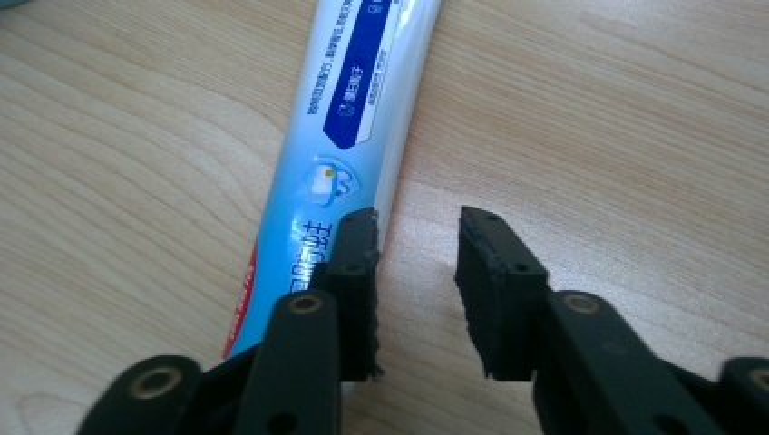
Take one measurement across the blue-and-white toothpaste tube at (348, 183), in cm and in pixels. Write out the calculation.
True span ≈ 3.8 cm
Edge pixels: (278, 165), (392, 195)
Span in pixels = √((392 - 278)² + (195 - 165)²) = 118 px
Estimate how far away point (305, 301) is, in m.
0.07
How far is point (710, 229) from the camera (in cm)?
13.2
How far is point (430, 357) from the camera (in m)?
0.13
